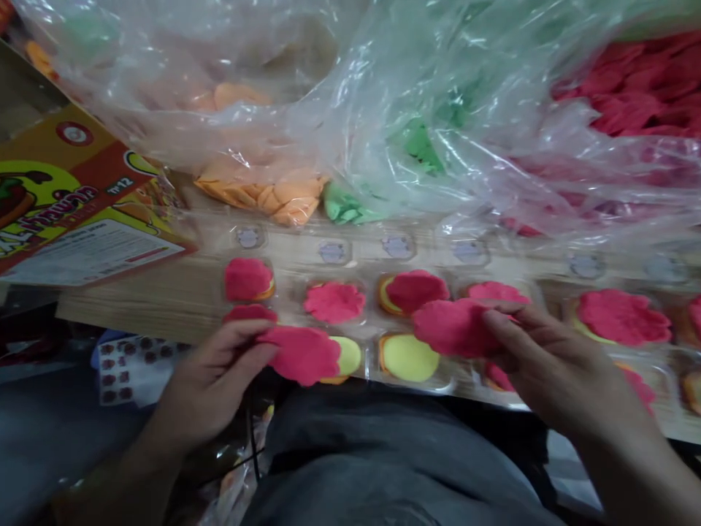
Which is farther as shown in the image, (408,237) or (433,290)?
(408,237)

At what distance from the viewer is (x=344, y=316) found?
10.37 inches

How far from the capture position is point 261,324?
15.4 centimetres

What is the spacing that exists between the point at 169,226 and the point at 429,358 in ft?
1.154

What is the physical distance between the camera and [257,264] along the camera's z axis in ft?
0.882

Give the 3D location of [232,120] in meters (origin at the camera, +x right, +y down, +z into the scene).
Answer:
(-0.132, -0.214, 0.235)

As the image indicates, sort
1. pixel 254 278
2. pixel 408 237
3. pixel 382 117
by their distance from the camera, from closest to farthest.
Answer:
pixel 382 117 < pixel 254 278 < pixel 408 237

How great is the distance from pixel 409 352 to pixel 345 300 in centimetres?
10.1

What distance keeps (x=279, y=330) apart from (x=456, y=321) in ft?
0.492

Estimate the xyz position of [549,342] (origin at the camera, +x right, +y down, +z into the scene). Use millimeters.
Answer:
(136, 75, 195)

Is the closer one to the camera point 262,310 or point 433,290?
point 262,310

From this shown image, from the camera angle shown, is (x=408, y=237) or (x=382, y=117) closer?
(x=382, y=117)

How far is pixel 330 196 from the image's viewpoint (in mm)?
305

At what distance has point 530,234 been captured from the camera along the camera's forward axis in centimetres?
34.7

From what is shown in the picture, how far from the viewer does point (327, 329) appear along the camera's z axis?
262 mm

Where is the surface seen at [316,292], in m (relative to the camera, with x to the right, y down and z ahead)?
(-0.041, 0.047, 0.270)

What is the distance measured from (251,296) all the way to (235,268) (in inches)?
1.97

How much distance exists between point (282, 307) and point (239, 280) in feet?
0.232

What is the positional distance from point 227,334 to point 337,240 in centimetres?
21.8

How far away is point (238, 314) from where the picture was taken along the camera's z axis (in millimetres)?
243

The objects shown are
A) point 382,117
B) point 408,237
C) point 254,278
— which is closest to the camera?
point 382,117

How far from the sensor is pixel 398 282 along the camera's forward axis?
281 mm

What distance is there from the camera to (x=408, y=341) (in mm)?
277
